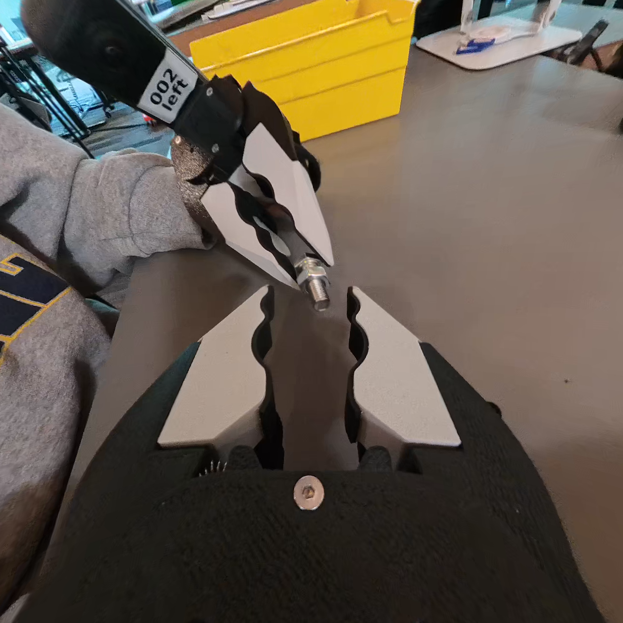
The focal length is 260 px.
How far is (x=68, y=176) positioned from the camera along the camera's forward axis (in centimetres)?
26.6

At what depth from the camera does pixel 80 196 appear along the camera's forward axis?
0.265 metres

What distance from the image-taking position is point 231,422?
6.7cm

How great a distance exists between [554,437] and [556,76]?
0.457 metres

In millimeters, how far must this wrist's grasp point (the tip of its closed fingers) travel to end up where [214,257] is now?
150

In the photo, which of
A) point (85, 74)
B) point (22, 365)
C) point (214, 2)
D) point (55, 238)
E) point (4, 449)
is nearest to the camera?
point (85, 74)

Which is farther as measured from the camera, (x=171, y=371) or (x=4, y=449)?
(x=4, y=449)

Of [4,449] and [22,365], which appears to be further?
[22,365]

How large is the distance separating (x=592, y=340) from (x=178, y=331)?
278 mm

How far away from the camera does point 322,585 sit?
0.040 metres

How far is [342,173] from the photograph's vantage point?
0.302 meters

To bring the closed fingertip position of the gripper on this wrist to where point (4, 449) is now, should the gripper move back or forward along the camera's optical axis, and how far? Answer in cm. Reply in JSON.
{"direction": "forward", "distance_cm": 3.0}

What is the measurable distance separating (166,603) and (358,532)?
0.100 ft

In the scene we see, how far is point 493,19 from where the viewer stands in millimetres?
490

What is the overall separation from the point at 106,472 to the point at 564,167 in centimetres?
36.5

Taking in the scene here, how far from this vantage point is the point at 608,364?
141 mm

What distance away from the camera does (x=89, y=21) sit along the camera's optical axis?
12.0 centimetres

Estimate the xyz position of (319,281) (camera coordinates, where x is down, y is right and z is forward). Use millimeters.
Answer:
(-16, 4, 145)

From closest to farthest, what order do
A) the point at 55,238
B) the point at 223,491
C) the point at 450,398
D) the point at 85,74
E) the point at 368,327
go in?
1. the point at 223,491
2. the point at 450,398
3. the point at 368,327
4. the point at 85,74
5. the point at 55,238

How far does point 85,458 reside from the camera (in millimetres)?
169

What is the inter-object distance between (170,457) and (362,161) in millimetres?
339

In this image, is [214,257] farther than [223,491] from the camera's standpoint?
Yes

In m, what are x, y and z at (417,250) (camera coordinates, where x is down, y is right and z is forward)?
(-0.050, 0.087, 0.214)

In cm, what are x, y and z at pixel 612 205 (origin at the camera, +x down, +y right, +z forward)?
(-8.1, 23.0, 20.0)

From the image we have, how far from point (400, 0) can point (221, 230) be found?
35.2cm

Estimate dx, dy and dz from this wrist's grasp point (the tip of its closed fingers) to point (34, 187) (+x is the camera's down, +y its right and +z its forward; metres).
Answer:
(-0.107, -0.268, 0.099)

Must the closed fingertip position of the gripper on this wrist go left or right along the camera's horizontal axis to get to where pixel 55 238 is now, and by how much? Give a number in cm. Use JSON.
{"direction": "left", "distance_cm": 26.5}
